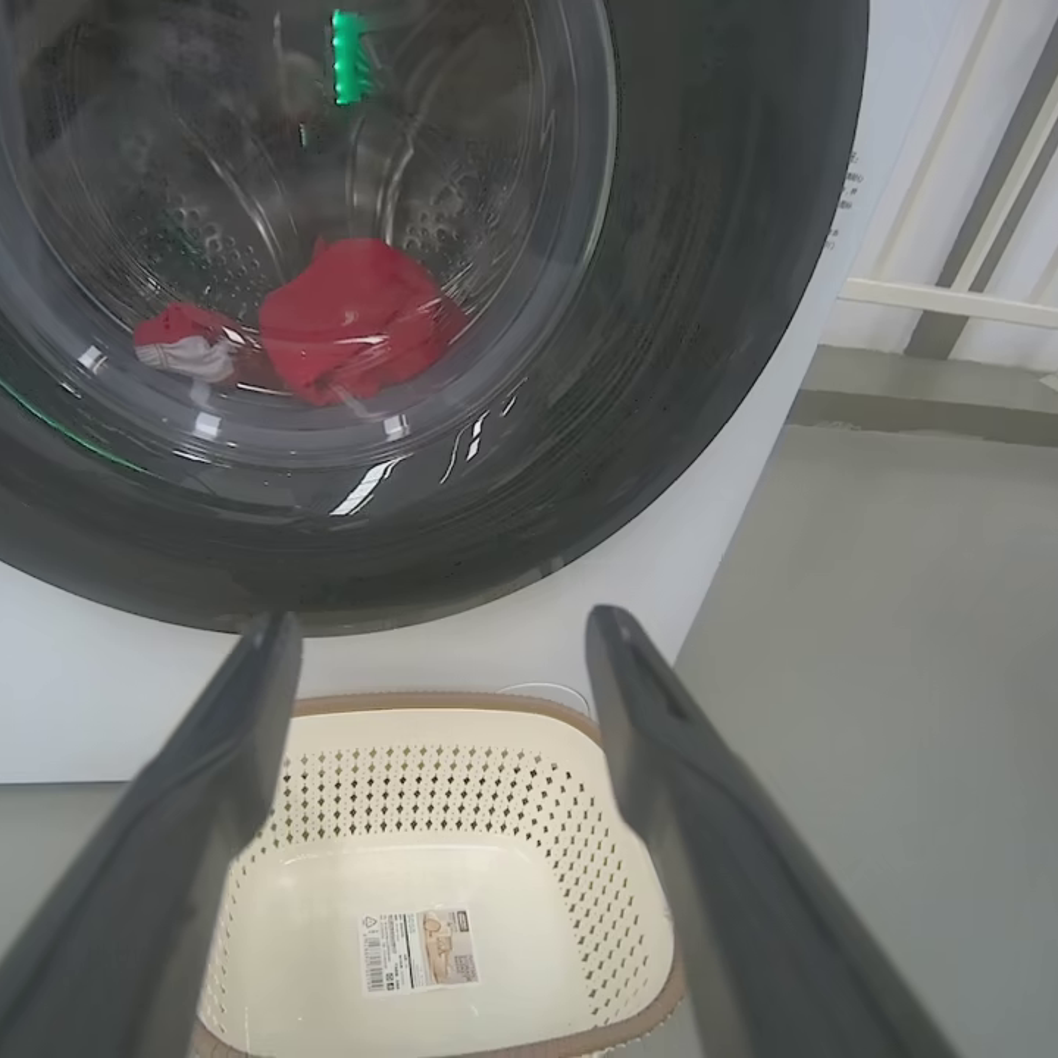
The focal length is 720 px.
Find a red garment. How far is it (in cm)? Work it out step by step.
Pixel: (359, 325)
Endpoints: (286, 382), (421, 267)
Apparent size = √((421 − 286)² + (382 − 267)²) = 177 px
Real size ≈ 11.2 cm
Distance = focal length × real size ÷ apparent size = 720 × 11.2 ÷ 177 = 45.6 cm
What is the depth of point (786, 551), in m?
1.027
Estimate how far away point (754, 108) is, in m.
0.291
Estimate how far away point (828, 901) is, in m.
0.062
